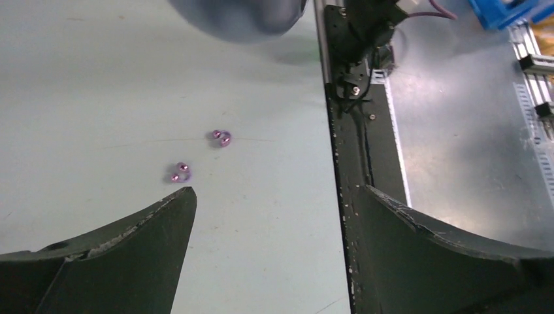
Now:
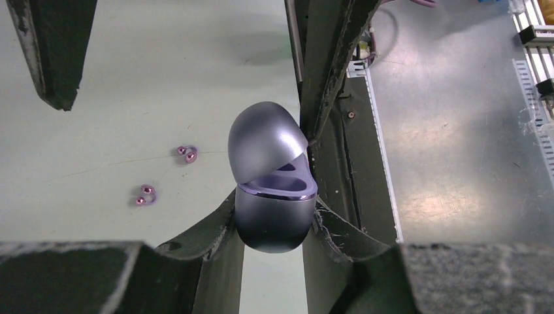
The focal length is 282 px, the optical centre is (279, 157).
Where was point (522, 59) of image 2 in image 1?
[522, 83]
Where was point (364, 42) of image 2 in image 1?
[383, 55]
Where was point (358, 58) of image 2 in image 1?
[379, 67]
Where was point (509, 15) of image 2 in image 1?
[510, 44]
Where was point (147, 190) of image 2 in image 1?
[183, 167]
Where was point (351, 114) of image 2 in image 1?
[372, 116]
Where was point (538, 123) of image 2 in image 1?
[537, 141]
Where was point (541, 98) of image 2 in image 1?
[539, 119]
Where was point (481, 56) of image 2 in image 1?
[486, 77]
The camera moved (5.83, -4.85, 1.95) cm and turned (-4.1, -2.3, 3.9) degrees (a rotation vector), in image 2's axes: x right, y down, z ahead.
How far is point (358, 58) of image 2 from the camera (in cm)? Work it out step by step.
In image 1: (379, 67)
Lens distortion: small
With the camera's turn undone = (379, 67) rotated by (4.1, 2.3, -3.9) degrees = (387, 35)
Disparity in x = 387 - 358 = 29 px
Pixels from centre = 387 - 279 = 108 px
Depth = (focal length · move right - pixels from centre · move ahead) / disparity = (282 · 5.83 - 108 · 1.95) / 29 = (1644.06 - 210.6) / 29 = 1433.46 / 29 = 49.4 cm
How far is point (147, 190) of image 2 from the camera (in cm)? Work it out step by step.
In image 1: (183, 167)
Lens distortion: small
With the camera's turn undone = (183, 167) rotated by (4.1, 2.3, -3.9) degrees = (196, 153)
Disparity in x = 196 - 147 = 49 px
Pixels from centre = 196 - 279 = -83 px
Depth = (focal length · move right - pixels from centre · move ahead) / disparity = (282 · 5.83 - (-83) · 1.95) / 49 = (1644.06 - (-161.85)) / 49 = 1805.91 / 49 = 36.9 cm
